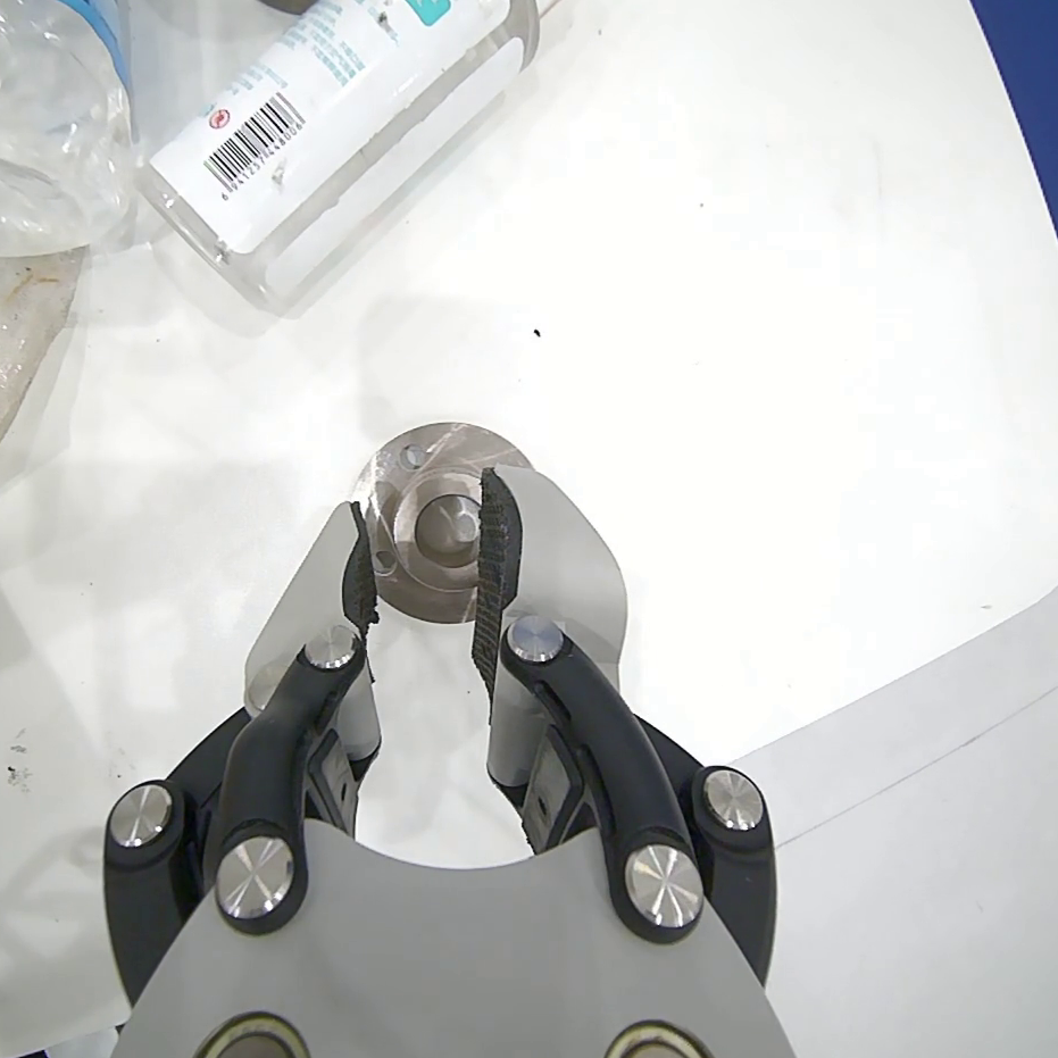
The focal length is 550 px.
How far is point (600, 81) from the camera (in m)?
0.150
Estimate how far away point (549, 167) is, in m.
0.151
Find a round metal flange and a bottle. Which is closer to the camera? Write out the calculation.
Round metal flange: pixel (418, 491), depth ≈ 14.9 cm
Bottle: pixel (424, 33), depth ≈ 11.1 cm
Depths: 11.1 < 14.9
Answer: bottle
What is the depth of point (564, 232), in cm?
15.3
